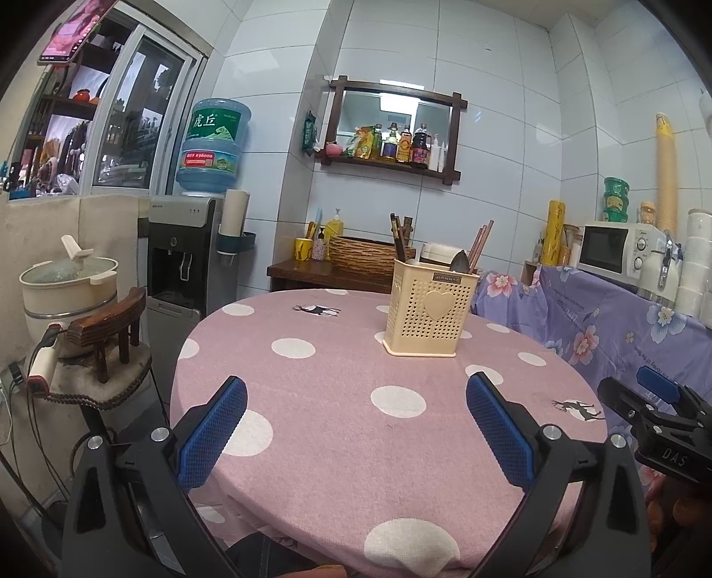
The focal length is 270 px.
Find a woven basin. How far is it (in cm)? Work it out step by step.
Pixel: (362, 255)
Edges: (359, 272), (364, 239)
Apparent size = √((364 - 359)² + (272 - 239)²) = 33 px
Actual size ≈ 13.1 cm
Depth = focal length · actual size / apparent size = 270 · 13.1 / 33 = 107.2 cm
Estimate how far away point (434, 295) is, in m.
0.431
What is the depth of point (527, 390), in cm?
37.2
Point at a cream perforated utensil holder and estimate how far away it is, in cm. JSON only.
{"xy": [431, 298], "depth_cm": 43.1}
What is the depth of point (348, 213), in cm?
142.2
